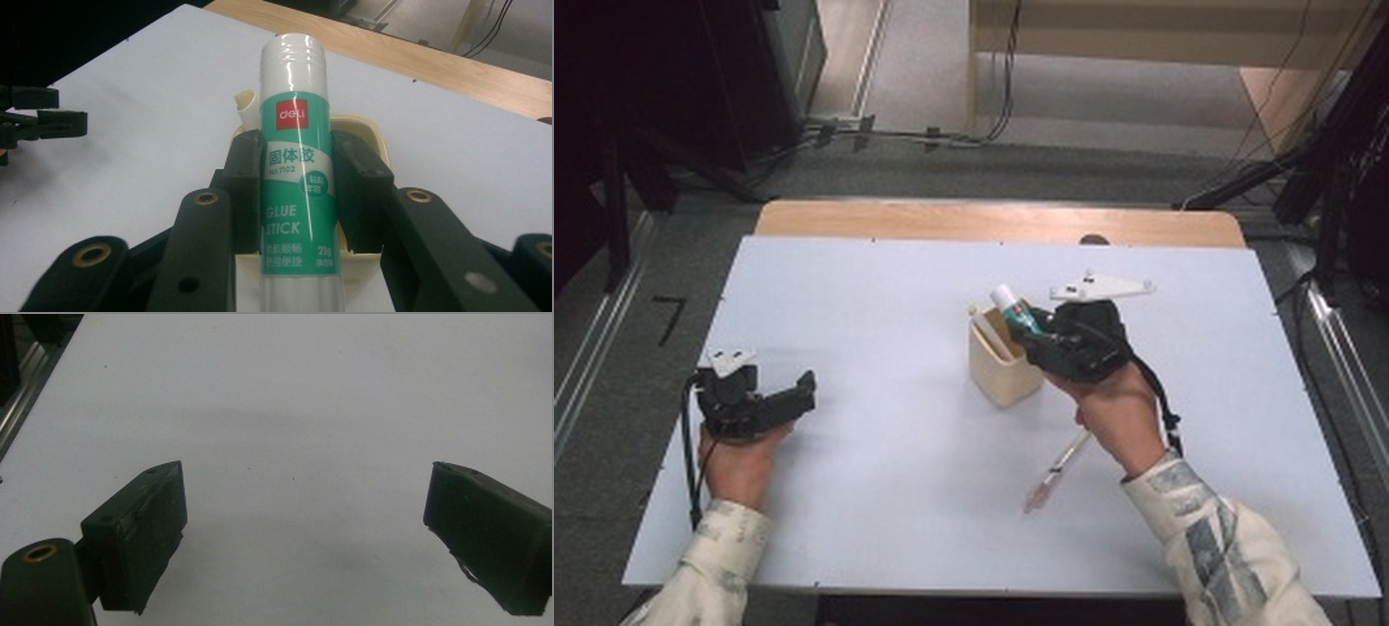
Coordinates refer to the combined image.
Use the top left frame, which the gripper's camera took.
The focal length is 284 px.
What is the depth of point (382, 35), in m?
0.423
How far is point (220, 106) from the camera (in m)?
0.333
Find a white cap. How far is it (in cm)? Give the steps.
Location: (293, 55)
Edges: (260, 67), (325, 65)
Size in the image = √((325 - 260)² + (67 - 65)²) = 65 px
Actual size ≈ 2.7 cm
Depth = focal length · actual size / size in the image = 284 · 2.7 / 65 = 11.8 cm
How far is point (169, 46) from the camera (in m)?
0.416
